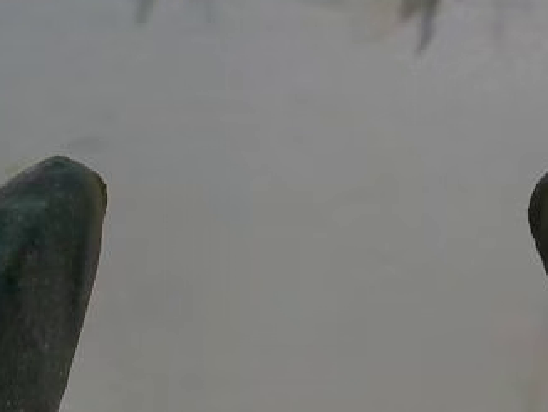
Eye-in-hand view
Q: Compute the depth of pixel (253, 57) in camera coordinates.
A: 57.6 centimetres, roughly.
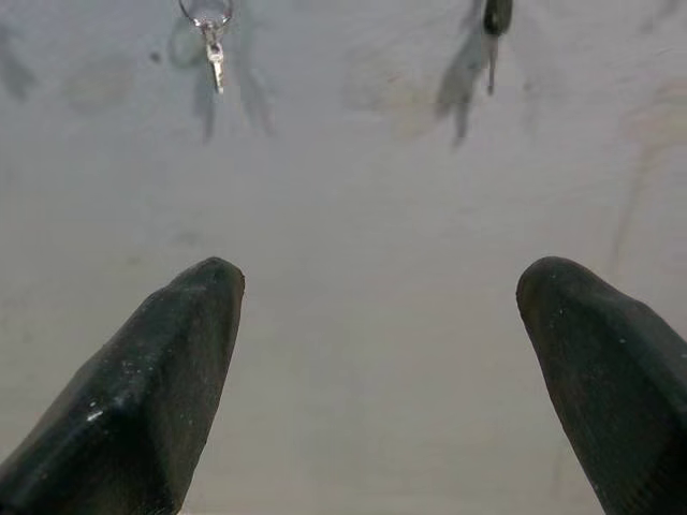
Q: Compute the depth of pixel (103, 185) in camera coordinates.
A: 43.1 centimetres, roughly.
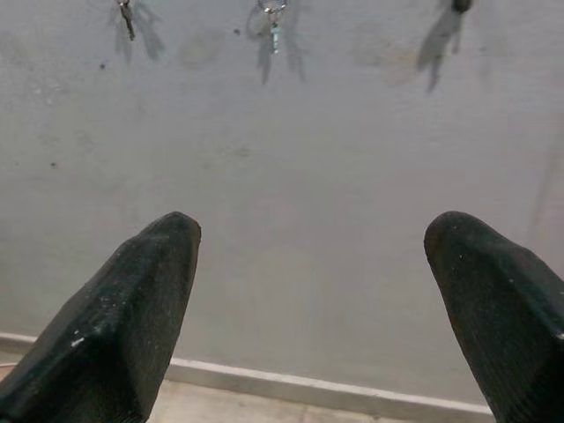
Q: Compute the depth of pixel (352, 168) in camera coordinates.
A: 58.0 centimetres, roughly.
